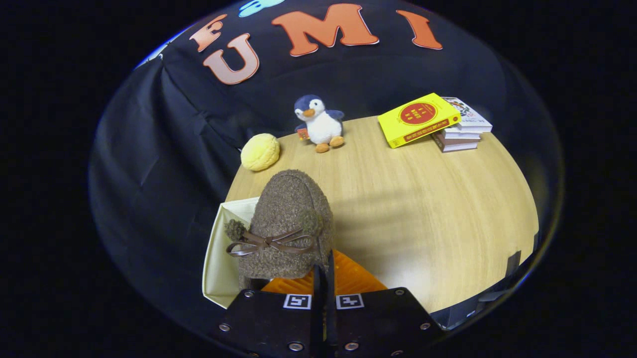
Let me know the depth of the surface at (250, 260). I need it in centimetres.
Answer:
roughly 10.7 cm
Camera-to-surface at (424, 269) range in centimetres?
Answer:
roughly 25.2 cm
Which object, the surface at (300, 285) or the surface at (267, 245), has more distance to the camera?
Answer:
the surface at (267, 245)
